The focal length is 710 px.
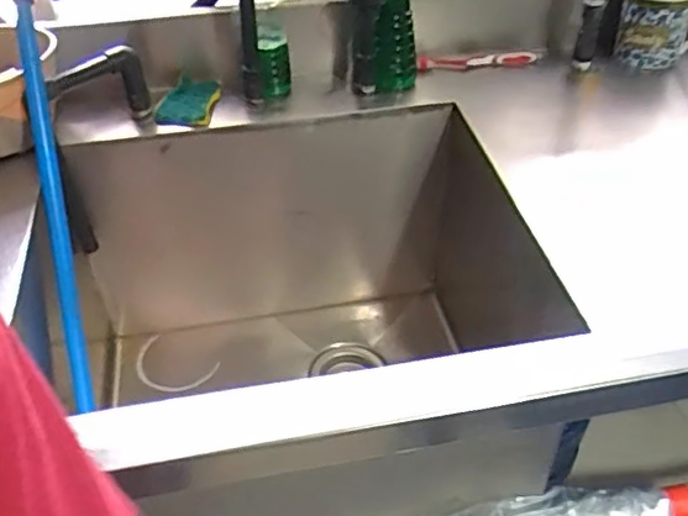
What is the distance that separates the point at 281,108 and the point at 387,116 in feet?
0.454

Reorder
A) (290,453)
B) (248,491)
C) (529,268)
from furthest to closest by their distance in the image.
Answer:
(529,268)
(248,491)
(290,453)

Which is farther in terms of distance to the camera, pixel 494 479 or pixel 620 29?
pixel 620 29

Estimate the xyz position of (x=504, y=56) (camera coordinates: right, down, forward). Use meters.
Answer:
(0.217, -0.273, 0.957)

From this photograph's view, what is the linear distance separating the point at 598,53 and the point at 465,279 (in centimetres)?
37.7

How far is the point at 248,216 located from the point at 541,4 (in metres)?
0.490

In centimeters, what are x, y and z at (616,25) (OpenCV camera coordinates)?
(35.1, -29.9, 90.7)

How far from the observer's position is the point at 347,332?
3.715 feet

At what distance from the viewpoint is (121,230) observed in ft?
3.269

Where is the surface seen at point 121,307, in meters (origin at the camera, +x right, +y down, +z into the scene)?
(-0.333, 0.075, 1.063)

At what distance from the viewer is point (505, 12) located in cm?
95.5

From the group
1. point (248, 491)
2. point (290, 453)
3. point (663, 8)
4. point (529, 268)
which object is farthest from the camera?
point (529, 268)

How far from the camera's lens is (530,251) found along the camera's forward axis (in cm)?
105.1

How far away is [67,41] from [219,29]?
0.617ft

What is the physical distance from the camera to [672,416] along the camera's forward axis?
1.416 metres

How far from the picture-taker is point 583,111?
91.0cm

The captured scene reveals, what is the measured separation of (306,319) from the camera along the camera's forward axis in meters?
1.112

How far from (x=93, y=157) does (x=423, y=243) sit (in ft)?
1.571

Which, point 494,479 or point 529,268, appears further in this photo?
point 529,268

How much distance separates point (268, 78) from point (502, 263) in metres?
0.445

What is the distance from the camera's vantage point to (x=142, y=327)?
1.084 meters

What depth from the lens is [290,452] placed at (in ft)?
1.799

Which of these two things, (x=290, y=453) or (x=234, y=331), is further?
(x=234, y=331)
